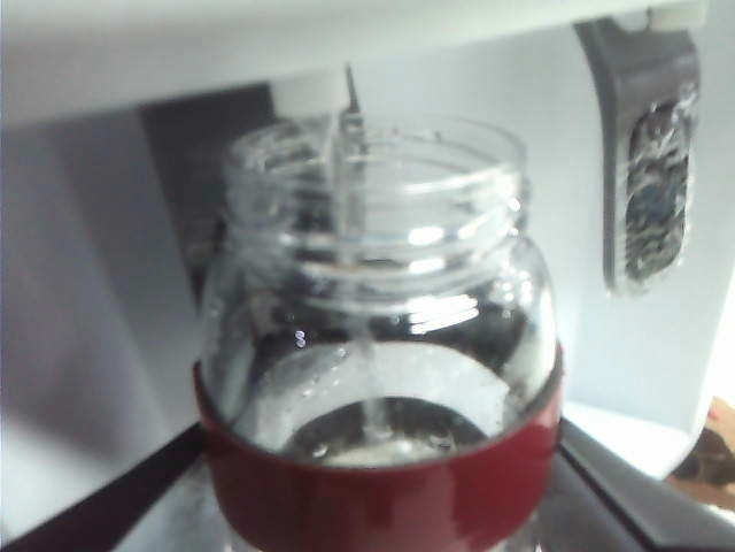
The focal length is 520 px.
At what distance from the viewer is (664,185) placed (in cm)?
17.4

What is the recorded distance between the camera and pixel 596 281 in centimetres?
22.3

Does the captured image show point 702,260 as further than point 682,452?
No

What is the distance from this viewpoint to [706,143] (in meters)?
0.192

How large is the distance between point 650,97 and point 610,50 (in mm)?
22

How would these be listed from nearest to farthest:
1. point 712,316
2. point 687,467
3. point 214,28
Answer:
point 214,28 < point 712,316 < point 687,467

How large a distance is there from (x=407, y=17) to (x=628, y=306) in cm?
19.4

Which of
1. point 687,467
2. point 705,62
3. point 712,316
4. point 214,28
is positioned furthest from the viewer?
point 687,467

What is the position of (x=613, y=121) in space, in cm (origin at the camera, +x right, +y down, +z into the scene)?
(6.9, -4.5, 15.2)

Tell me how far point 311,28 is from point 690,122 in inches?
6.13

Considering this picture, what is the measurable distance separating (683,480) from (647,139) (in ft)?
0.624

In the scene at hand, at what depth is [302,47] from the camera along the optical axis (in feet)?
0.231

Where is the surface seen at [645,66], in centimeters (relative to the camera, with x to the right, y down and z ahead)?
(7.9, -6.2, 15.5)

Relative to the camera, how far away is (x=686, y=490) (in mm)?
259

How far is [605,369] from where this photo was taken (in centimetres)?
25.1

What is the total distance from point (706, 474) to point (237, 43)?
30.1 centimetres

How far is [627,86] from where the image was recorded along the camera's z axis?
15.1 centimetres

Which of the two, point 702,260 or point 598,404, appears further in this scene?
point 598,404

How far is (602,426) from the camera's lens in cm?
26.6

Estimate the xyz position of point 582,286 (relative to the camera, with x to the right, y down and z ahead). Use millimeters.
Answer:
(87, 4, 222)

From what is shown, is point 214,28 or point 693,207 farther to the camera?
point 693,207

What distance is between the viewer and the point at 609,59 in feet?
0.486
